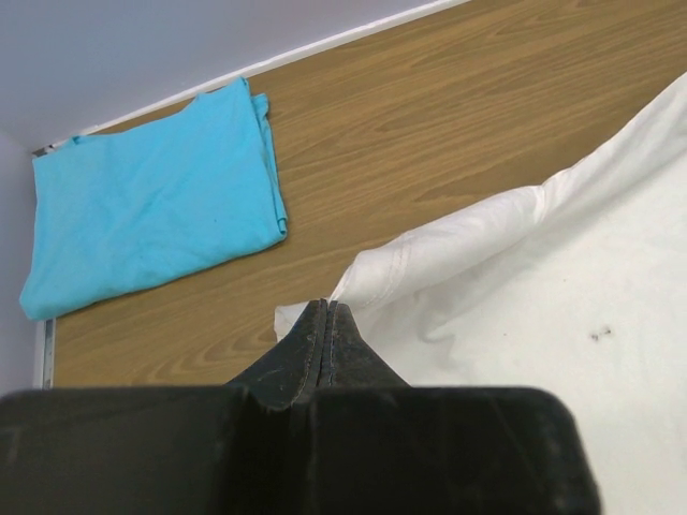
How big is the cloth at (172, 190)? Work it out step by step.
Actual size ≈ 25.2 cm
Opposite edges: (34, 238), (274, 156)
Size in the image = √((274 − 34)² + (238 − 156)²) = 254 px
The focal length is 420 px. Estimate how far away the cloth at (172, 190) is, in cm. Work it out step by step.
Depth = focal length × actual size ÷ size in the image = 420 × 25.2 ÷ 254 = 41.7 cm
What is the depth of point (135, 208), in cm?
41.5
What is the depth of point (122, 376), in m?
0.359
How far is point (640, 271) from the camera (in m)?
0.318
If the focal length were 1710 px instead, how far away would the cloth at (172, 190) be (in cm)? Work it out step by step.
Depth = focal length × actual size ÷ size in the image = 1710 × 25.2 ÷ 254 = 169.7 cm
